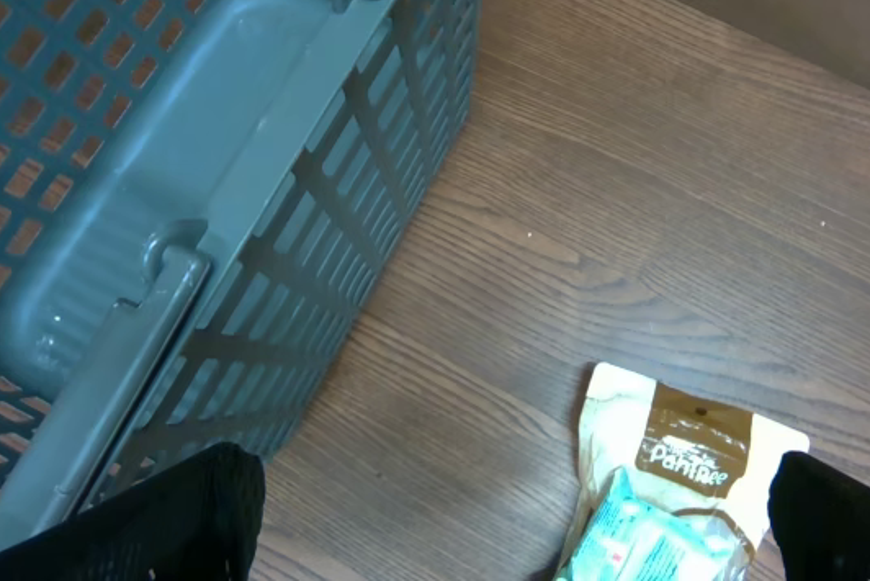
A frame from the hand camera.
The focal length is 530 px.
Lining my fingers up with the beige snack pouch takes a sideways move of 124mm right.
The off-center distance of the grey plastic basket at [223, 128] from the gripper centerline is 233mm left.
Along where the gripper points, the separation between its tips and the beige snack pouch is 201mm.
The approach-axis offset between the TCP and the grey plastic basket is 369mm.
